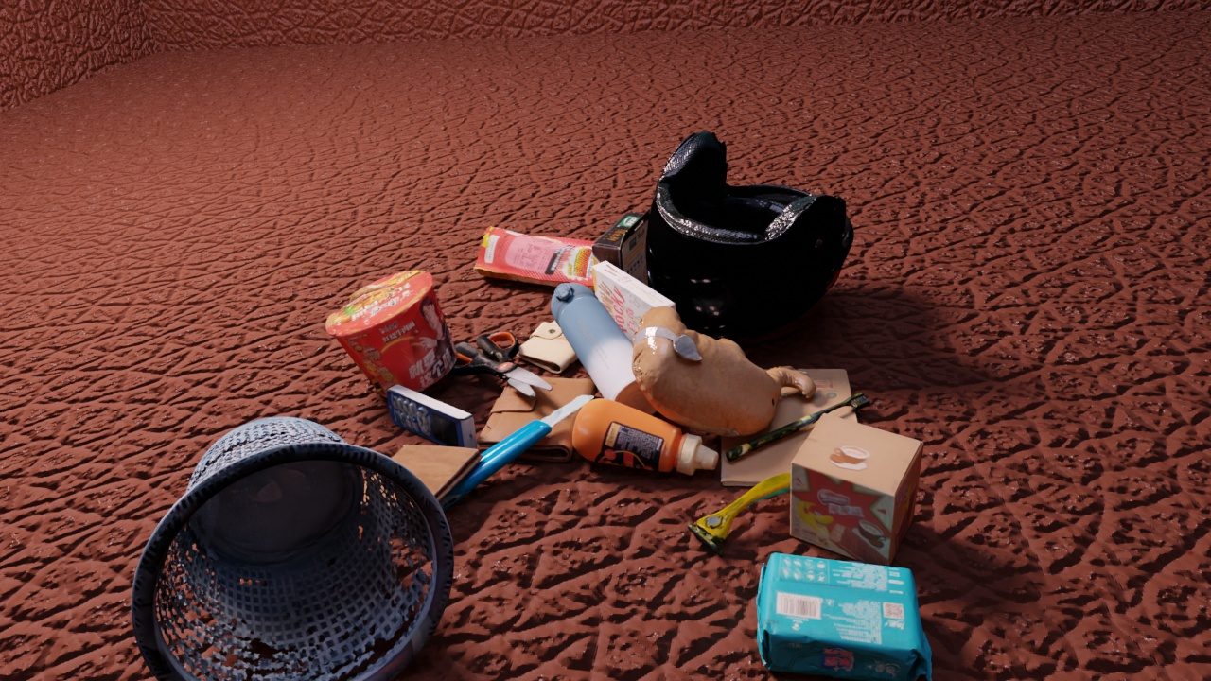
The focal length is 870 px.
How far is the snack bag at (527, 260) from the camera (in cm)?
129.0
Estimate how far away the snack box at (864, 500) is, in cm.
77.7
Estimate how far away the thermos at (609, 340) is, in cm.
102.9
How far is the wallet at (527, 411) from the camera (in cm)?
97.3
